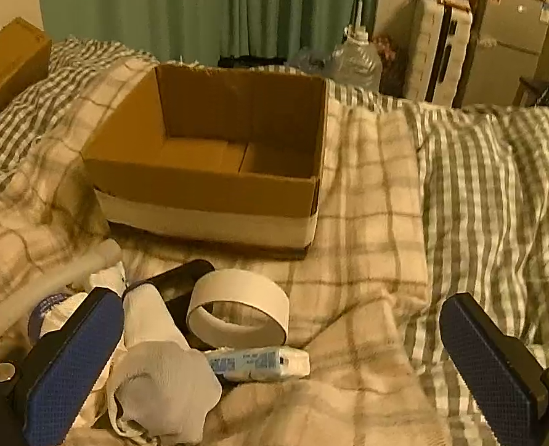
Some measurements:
Prompt: Depth of point x=461, y=315 from the viewer?
Response: About 93 millimetres

Prompt: Which is the closer of the two, point x=170, y=178 or point x=146, y=39?
Response: Point x=170, y=178

Prompt: Which of the two, point x=292, y=90 or point x=524, y=360, is further from the camera?
Response: Point x=292, y=90

Prompt: Depth reading at point x=365, y=271?
Response: About 342 millimetres

